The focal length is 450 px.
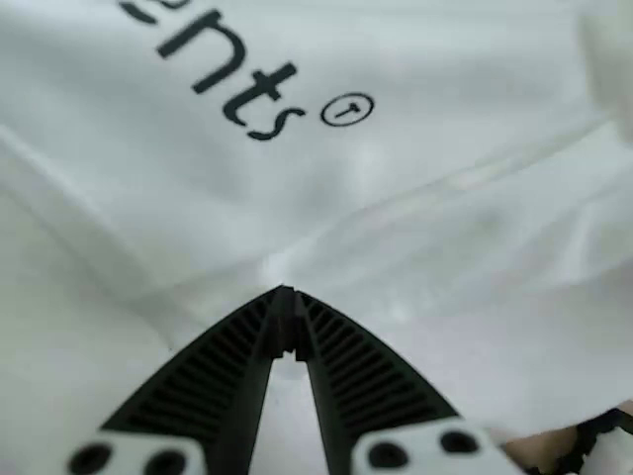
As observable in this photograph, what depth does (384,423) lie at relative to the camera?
91 millimetres

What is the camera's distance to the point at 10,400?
159 mm

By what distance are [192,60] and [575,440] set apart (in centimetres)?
21.5

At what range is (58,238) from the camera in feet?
0.435

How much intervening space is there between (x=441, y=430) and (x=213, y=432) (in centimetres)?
4.5

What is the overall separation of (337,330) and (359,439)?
0.036m

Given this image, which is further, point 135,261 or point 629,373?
point 629,373

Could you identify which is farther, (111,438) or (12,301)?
(12,301)

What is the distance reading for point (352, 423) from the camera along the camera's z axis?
9.2cm

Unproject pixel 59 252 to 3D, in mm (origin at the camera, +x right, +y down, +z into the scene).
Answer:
(-77, 5, 135)

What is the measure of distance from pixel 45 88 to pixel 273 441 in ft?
0.475

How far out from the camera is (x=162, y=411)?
3.68 inches

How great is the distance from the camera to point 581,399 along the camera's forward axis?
18.2 centimetres

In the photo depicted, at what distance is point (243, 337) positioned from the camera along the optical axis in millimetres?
118

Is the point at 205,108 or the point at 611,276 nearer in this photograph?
the point at 205,108

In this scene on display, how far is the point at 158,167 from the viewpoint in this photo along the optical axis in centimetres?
13.8

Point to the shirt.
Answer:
[396, 199]

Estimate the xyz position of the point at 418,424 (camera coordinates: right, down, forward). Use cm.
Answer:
(2.0, 3.7, 9.0)
